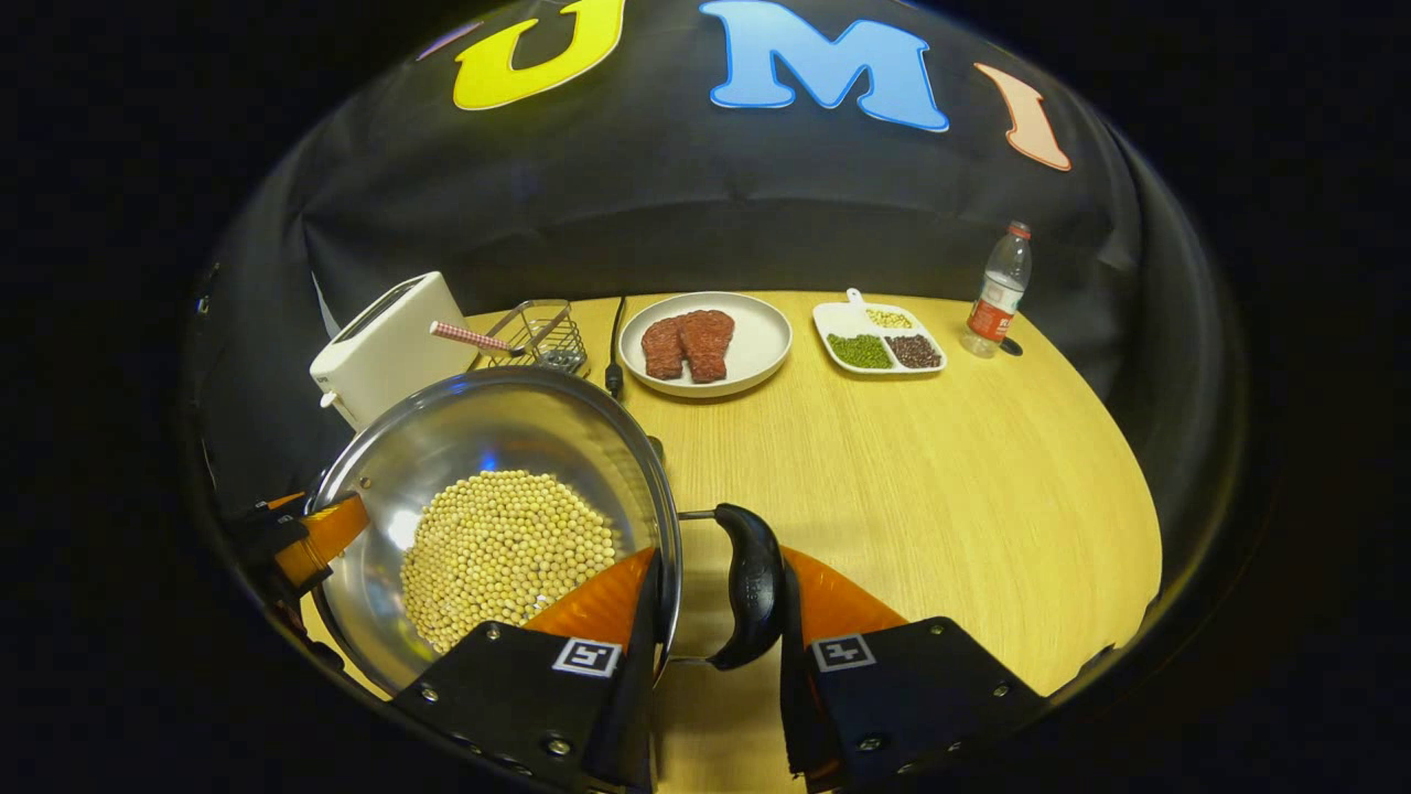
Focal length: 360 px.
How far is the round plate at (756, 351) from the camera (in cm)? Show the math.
Actual size: about 19.6 cm
Opposite edges: (618, 345), (790, 345)
Size in pixels = 790 - 618 = 172 px
Distance from the camera = focal length * actual size / size in pixels = 360 * 19.6 / 172 = 41.0 cm
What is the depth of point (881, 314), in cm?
44.1
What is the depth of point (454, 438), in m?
0.219
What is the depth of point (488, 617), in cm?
14.4
